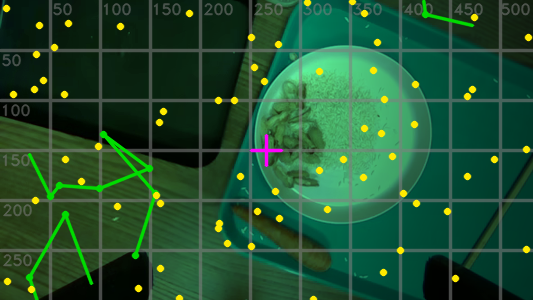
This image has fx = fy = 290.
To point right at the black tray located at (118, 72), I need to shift 0.183m to the left and 0.022m up.
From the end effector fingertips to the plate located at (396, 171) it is 0.264m.
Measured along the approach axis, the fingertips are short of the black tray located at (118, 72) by 0.251m.
